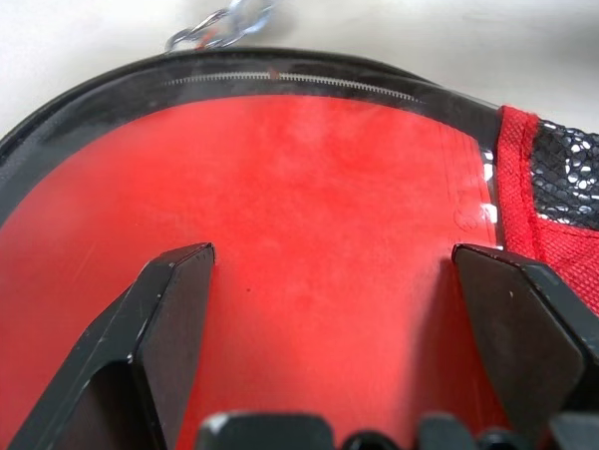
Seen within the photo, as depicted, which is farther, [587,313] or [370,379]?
[370,379]

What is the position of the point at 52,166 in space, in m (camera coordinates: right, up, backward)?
(-0.080, 0.019, -0.126)

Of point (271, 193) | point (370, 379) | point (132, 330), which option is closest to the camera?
point (132, 330)

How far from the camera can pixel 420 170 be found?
12.3 centimetres

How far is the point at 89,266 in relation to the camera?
10.6cm

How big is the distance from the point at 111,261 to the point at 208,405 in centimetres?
4.8

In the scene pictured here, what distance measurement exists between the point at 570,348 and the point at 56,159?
146 mm

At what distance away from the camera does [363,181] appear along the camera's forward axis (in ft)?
0.40

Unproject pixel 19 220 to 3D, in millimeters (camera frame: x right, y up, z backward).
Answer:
(-82, 1, -114)

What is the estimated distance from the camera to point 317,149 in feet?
0.43

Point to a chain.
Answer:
(233, 12)

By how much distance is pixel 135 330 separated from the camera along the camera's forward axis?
62 millimetres

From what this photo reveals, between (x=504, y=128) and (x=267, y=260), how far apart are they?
86 mm

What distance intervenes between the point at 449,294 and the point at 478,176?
4.2 cm

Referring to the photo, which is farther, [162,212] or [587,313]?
[162,212]

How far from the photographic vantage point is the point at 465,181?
119 millimetres

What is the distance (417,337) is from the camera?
0.312ft

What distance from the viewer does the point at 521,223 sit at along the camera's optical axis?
0.364ft
